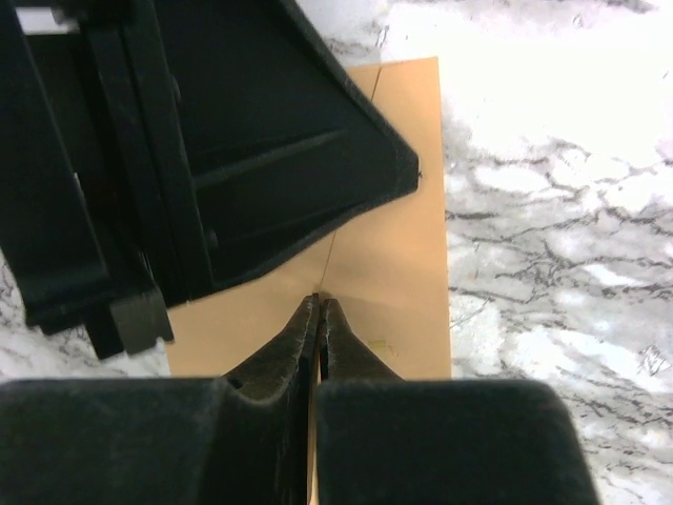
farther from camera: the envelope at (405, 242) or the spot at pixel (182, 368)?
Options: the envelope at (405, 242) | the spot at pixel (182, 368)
the spot at pixel (182, 368)
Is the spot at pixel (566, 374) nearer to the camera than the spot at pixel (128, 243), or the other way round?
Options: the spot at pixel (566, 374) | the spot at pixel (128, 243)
the spot at pixel (128, 243)
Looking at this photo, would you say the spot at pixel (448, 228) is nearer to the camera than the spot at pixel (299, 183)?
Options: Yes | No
No
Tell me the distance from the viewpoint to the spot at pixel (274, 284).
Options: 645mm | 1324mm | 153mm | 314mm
153mm
